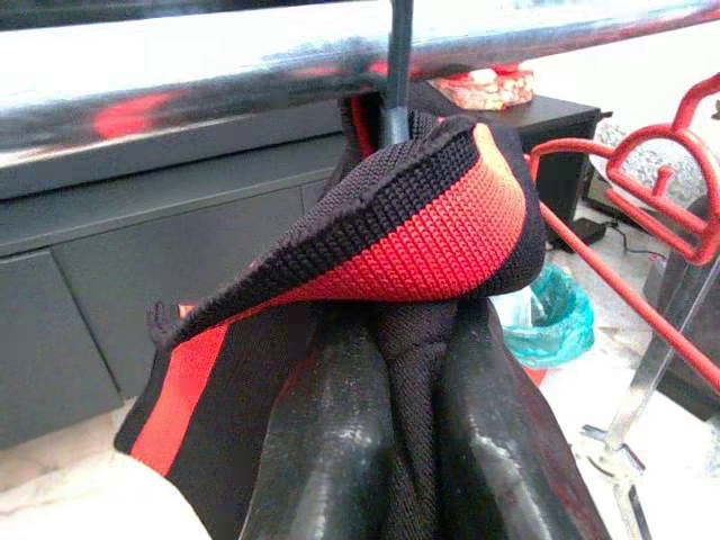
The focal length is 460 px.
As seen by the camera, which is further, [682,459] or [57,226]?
[682,459]

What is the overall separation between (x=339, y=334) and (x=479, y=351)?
2.1cm

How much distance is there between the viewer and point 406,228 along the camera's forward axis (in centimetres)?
6.2

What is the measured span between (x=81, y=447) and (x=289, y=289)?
99.7 centimetres

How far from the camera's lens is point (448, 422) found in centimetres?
6.0

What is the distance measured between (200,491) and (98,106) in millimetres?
96

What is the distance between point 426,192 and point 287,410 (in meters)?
0.04

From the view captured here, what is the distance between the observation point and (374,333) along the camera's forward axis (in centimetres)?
7.2

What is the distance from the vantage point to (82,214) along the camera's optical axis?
58.7 centimetres

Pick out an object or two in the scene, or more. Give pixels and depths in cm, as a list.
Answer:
- hook [394,69]: 9.9 cm

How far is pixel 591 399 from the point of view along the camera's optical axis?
899 mm

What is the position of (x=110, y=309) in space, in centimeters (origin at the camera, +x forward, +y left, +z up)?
(62.3, 35.0, -5.8)

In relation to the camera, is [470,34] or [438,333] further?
[470,34]

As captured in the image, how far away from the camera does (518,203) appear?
7.4 cm

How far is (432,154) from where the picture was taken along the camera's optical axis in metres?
0.06

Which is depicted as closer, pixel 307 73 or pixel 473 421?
pixel 473 421

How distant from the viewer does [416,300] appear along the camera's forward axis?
0.228 feet

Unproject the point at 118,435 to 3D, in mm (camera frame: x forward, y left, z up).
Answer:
(130, 71, -49)
